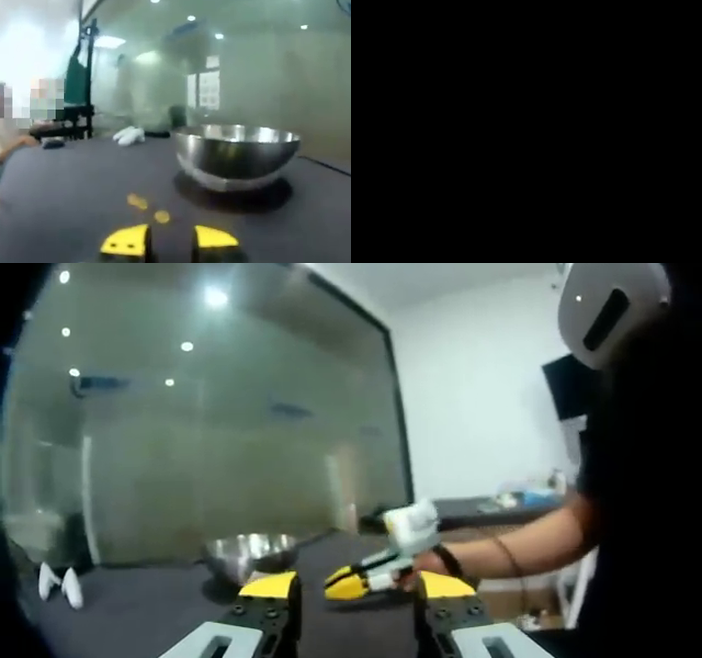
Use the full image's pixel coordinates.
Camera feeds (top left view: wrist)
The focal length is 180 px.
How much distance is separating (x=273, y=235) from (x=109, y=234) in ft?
0.56

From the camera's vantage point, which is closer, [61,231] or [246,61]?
[61,231]

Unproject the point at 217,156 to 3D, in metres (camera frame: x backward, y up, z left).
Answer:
(-0.184, -0.027, -0.046)

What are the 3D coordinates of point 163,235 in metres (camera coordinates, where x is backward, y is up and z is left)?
(-0.152, -0.103, 0.012)

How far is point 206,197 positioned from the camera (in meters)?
0.23

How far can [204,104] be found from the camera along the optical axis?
0.74 m

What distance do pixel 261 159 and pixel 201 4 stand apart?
81.4 centimetres

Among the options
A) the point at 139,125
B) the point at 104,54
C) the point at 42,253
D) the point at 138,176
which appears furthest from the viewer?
the point at 104,54

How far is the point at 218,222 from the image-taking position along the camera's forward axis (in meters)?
0.17

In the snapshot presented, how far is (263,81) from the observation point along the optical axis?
553mm

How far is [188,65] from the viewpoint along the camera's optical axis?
2.554 feet

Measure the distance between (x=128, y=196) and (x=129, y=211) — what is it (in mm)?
45

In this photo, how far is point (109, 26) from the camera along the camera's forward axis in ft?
4.35

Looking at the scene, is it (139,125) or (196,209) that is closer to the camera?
(196,209)

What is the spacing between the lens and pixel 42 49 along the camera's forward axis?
6.472ft

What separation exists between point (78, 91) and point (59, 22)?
7.983ft

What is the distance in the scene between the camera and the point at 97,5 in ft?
5.25
